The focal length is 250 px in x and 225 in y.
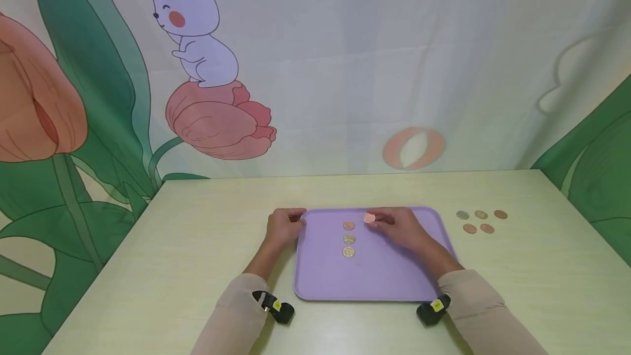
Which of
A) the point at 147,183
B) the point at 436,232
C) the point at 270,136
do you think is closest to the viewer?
the point at 436,232

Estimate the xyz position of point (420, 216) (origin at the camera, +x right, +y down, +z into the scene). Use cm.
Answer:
(22.9, 9.3, 55.4)

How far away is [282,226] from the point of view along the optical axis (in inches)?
19.17

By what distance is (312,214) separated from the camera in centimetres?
58.4

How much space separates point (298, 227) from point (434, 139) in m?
0.382

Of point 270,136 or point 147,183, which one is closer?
point 270,136

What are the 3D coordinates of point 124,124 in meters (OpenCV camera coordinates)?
(-0.437, -0.137, 0.583)

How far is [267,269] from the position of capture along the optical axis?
43.3cm

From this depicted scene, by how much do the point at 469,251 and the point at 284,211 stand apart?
36.5 cm

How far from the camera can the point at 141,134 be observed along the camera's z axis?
0.618 m

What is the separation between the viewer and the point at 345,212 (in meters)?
0.585

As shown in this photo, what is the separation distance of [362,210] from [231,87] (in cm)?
40.3

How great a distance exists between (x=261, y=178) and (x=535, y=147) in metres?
0.669

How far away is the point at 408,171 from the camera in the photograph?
2.180 feet

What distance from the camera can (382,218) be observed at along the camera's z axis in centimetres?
52.1

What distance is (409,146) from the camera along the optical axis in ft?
1.991

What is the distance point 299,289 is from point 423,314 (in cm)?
21.0

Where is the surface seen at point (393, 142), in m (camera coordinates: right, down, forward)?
(0.185, -0.095, 0.601)

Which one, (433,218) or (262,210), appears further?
(262,210)

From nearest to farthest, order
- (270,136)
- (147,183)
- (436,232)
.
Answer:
1. (436,232)
2. (270,136)
3. (147,183)

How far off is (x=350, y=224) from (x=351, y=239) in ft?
0.136

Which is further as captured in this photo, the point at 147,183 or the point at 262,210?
the point at 147,183

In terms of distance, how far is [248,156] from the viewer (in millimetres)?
651
